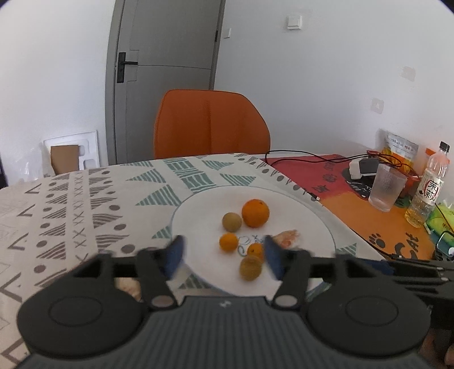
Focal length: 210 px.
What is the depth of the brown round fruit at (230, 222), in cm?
29.4
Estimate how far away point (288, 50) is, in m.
0.920
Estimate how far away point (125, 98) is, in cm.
134.3
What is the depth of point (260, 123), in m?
0.827
